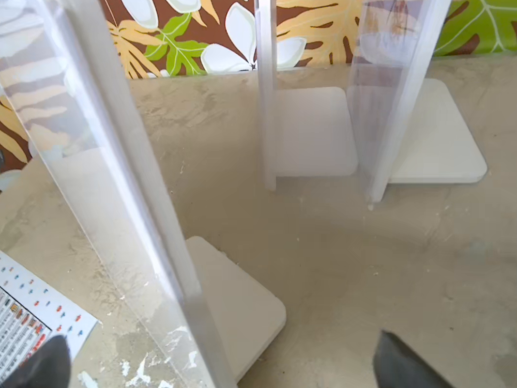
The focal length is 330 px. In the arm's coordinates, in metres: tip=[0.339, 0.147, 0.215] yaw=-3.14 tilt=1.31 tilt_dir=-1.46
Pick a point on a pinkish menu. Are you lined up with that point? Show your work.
Pinkish menu: pixel (394, 7)
Spot straight below the gripper: below the image
Offset right in the image: about 0.127 m
Offset up in the image: about 0.227 m
Image right, in the arm's axes = (cos(yaw), sin(yaw)) = (cos(-3.14), sin(-3.14)) = (-1.000, -0.002)
Image up, in the arm's axes = (-sin(yaw), cos(yaw)) = (0.002, -1.000)
Move = offset right * image right + offset up * image up = 0.127 * (-1.000, -0.002) + 0.227 * (0.002, -1.000) = (-0.127, -0.227) m
New position = tip + move = (0.339, 0.147) + (-0.127, -0.227) = (0.212, -0.080) m
Distance to move = sqrt((-0.127)^2 + (-0.227)^2) = 0.260 m
Lined up (within 0.02 m)? 0.260 >= 0.02, so no
